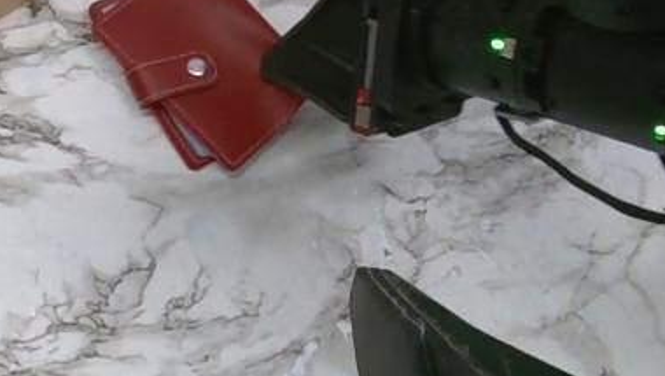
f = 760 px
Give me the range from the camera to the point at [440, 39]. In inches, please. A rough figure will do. 12 inches from the camera.
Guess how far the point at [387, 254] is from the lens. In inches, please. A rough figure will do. The depth is 16 inches.
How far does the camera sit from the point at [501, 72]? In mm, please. 279 millimetres from the camera.
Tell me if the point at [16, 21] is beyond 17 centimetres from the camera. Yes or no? Yes.
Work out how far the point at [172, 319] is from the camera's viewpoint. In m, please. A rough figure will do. Approximately 0.35 metres.
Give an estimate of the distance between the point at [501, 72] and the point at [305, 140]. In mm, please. Around 145 millimetres, point to point.
